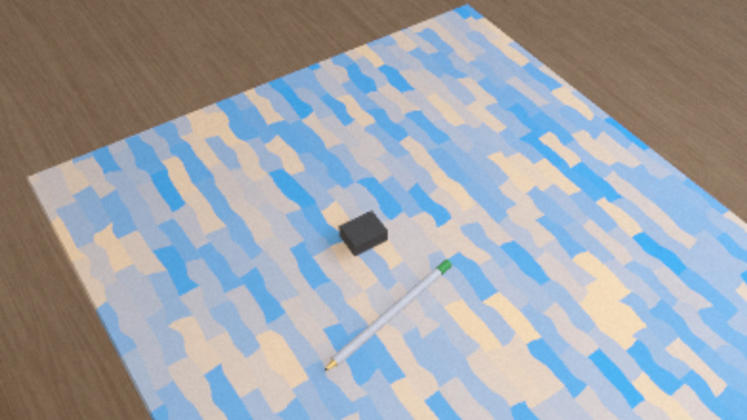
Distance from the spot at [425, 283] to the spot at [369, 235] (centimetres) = 6
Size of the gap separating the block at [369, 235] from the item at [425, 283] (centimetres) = 5
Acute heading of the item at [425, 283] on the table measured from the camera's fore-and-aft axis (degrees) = 46
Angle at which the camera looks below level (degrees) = 51
